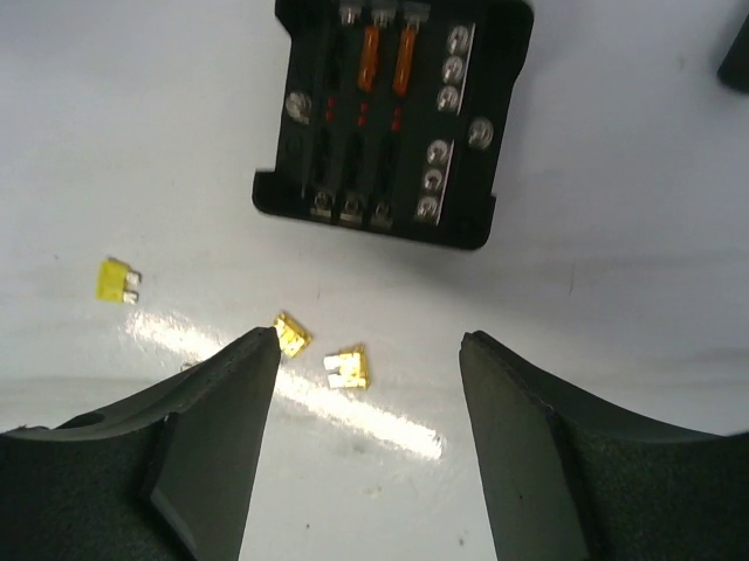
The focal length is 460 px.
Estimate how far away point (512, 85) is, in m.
0.167
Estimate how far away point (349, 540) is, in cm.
22.7
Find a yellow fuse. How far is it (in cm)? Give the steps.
Location: (295, 338)
Endpoints: (275, 321), (302, 349)
Size in the image = sqrt((302 - 275)**2 + (349 - 321)**2) = 39 px
True size ~ 1.8 cm
Distance from the camera = focal length * true size / size in the image = 460 * 1.8 / 39 = 21.2 cm
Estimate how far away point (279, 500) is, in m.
0.229
